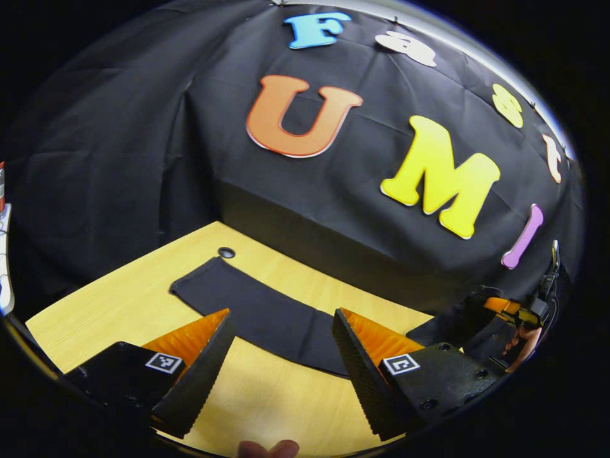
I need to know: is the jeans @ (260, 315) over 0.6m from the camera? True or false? false
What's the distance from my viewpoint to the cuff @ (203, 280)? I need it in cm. From where the picture was taken, the cuff @ (203, 280) is about 40.7cm away.
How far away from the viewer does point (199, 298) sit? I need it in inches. The z-distance from the camera to point (199, 298) is 14.1in.
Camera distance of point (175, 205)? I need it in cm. Point (175, 205) is at a depth of 66.7cm.
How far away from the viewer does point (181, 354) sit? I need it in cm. Along the camera's viewing axis, point (181, 354) is 7.1cm out.
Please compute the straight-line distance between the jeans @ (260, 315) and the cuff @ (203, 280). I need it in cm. The cuff @ (203, 280) lies at a distance from the jeans @ (260, 315) of about 15.8cm.
